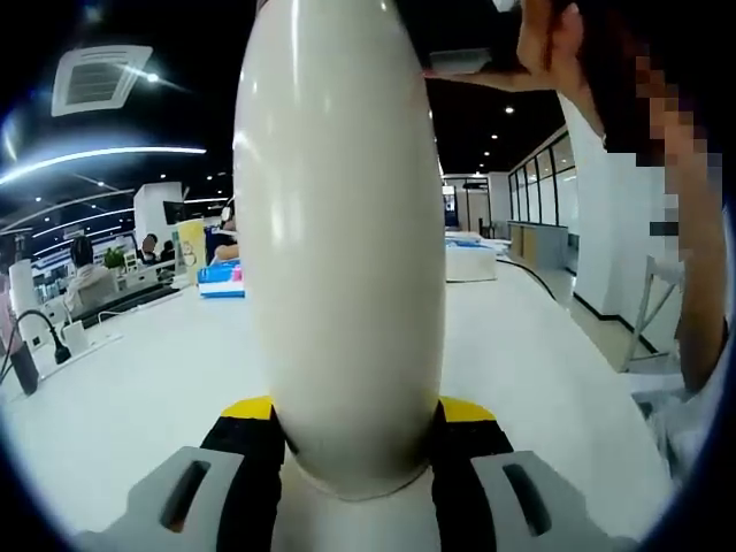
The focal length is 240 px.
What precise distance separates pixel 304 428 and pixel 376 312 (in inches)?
2.00

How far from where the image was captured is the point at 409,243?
6.1cm

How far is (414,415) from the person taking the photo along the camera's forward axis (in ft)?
0.240

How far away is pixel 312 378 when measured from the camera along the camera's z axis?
0.212 feet

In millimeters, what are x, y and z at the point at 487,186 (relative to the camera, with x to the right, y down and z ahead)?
(2934, -2394, 5198)

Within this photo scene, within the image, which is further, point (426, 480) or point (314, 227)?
point (426, 480)

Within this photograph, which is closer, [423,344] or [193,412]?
[423,344]

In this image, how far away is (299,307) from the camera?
60mm

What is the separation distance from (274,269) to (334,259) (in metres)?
0.017

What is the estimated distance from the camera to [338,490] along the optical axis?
77mm

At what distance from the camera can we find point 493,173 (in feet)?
16.838

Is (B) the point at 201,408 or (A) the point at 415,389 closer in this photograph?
(A) the point at 415,389

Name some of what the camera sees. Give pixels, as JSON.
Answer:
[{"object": "white table", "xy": [138, 391]}, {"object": "tall white water cup", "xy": [345, 253]}]

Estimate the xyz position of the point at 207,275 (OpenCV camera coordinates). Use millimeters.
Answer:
(-301, -15, 384)

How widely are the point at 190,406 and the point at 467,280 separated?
409mm

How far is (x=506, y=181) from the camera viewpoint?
5.207 metres

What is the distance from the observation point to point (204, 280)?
0.384 m

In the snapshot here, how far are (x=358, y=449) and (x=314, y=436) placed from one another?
0.016 metres
